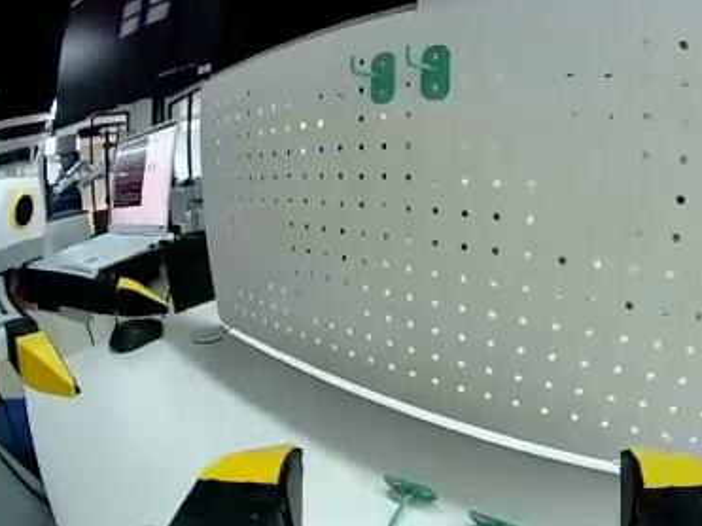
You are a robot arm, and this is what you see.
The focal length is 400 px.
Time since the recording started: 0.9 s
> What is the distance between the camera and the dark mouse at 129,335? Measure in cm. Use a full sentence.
The z-distance from the camera to the dark mouse at 129,335 is 56.3 cm.
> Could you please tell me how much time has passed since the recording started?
0.9 seconds
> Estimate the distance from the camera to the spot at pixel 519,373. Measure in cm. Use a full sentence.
The distance from the camera to the spot at pixel 519,373 is 29.1 cm.
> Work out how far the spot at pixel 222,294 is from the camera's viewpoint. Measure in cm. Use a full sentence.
The camera is separated from the spot at pixel 222,294 by 59.0 cm.
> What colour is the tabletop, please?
The tabletop is white.
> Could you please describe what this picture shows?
A perforated board with two green hooks on it stands along a white table where more green pieces lie, with yellow-and-black gripper parts at the edges and a laptop in the background.
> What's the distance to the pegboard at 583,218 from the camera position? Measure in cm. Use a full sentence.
The pegboard at 583,218 sits 23.1 cm from the camera.
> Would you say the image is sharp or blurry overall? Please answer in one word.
Blurry
